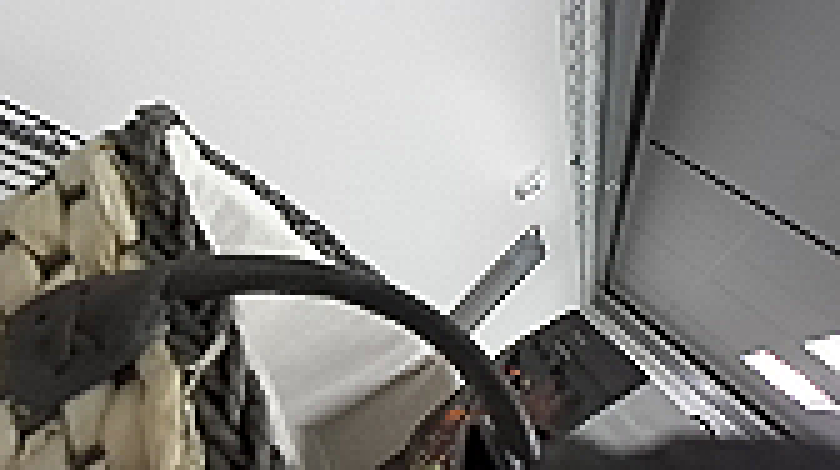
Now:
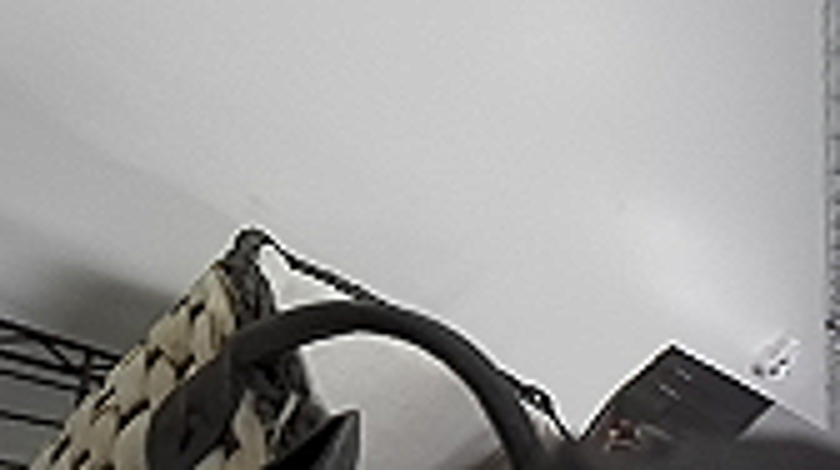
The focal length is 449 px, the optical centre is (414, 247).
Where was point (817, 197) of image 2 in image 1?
[557, 41]
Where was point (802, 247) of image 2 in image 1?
[548, 86]
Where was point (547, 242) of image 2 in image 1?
[330, 30]
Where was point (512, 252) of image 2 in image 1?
[298, 33]
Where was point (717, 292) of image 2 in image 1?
[482, 113]
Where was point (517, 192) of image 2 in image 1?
out of view
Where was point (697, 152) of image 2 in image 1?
out of view
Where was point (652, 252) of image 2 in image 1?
[425, 62]
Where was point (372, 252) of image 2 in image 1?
[159, 1]
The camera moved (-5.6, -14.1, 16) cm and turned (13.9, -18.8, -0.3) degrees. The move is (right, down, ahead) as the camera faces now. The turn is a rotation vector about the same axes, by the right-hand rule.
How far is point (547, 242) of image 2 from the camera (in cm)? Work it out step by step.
Match in image 1: (330, 30)
Lens distortion: small
Corrected for the turn = (330, 30) rotated by (-13.9, 18.8, 0.3) degrees = (481, 154)
Disparity in y = 154 - 242 = -88 px
Pixels from centre = 154 - 247 = -93 px
Depth = (focal length * move down - pixels from centre * move ahead) / disparity = (449 * (-14.1) - (-93) * 16) / (-88) = (-6330.9 - (-1488)) / (-88) = -4842.9 / (-88) = 55.0 cm
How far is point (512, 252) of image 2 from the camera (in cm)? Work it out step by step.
Match in image 1: (298, 33)
Lens distortion: small
Corrected for the turn = (298, 33) rotated by (-13.9, 18.8, 0.3) degrees = (452, 159)
Disparity in y = 159 - 252 = -93 px
Pixels from centre = 159 - 247 = -88 px
Depth = (focal length * move down - pixels from centre * move ahead) / disparity = (449 * (-14.1) - (-88) * 16) / (-93) = (-6330.9 - (-1408)) / (-93) = -4922.9 / (-93) = 52.9 cm
